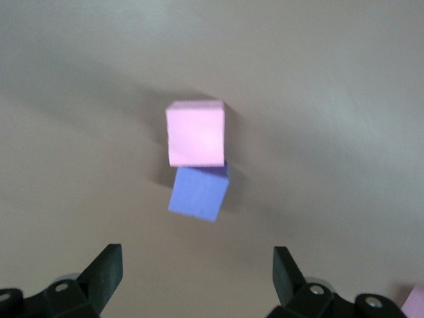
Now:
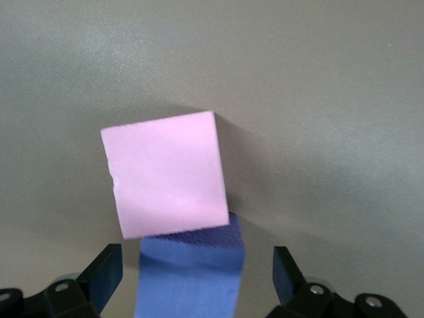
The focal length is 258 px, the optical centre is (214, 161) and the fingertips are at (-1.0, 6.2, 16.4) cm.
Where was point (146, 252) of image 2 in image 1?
[180, 173]
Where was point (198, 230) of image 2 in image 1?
[208, 167]
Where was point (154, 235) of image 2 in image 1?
[185, 166]
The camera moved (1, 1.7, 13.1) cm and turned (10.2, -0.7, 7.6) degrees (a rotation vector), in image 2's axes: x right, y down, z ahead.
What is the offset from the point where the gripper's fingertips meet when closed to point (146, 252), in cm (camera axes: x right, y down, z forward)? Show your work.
In image 1: (180, 173)
Lens distortion: small
Corrected for the turn = (180, 173) rotated by (-10.2, 0.7, -7.6) degrees = (187, 224)
Parallax in x = 187 - 146 = 41 px
Pixels from centre = 187 - 214 = -27 px
Depth = (focal length * move right - pixels from centre * move ahead) / parallax = (258 * 1 - (-27) * 13.1) / 41 = (258 - (-353.7)) / 41 = 611.7 / 41 = 14.9 cm
Right of the camera = (x - centre x) * depth / focal length = (146 - 214) * 14.9 / 258 = -3.9 cm
Down from the camera = (y - centre y) * depth / focal length = (252 - 161) * 14.9 / 258 = 5.3 cm
From the fingertips = (right, down, depth) - fingertips = (-3.9, 5.3, 14.9) - (-1.0, 6.2, 16.4) = (-2.9, -0.9, -1.5) cm
Would closing now pinch that exact spot? maybe
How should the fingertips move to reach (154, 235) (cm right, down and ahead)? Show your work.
In image 1: (185, 166)
Lens distortion: small
Corrected for the turn = (185, 166) rotated by (-10.2, 0.7, -7.6) degrees = (192, 216)
Parallax in x = 192 - 154 = 38 px
Pixels from centre = 192 - 214 = -22 px
Depth = (focal length * move right - pixels from centre * move ahead) / parallax = (258 * 1 - (-22) * 13.1) / 38 = (258 - (-288.2)) / 38 = 546.2 / 38 = 14.4 cm
Right of the camera = (x - centre x) * depth / focal length = (154 - 214) * 14.4 / 258 = -3.3 cm
Down from the camera = (y - centre y) * depth / focal length = (235 - 161) * 14.4 / 258 = 4.1 cm
From the fingertips = (right, down, depth) - fingertips = (-3.3, 4.1, 14.4) - (-1.0, 6.2, 16.4) = (-2.3, -2.1, -2.0) cm
Would closing now pinch that exact spot? no
